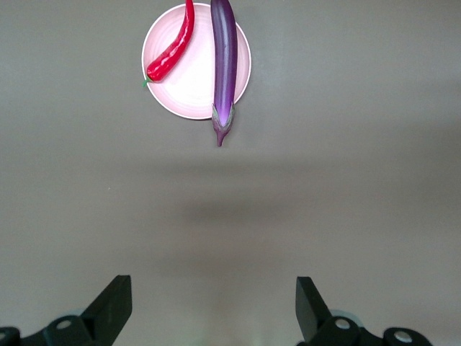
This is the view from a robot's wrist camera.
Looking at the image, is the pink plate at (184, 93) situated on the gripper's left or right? left
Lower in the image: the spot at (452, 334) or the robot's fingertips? the spot at (452, 334)
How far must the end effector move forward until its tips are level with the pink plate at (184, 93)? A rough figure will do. 382 mm
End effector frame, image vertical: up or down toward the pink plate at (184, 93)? up
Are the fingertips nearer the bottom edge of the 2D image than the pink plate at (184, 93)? yes
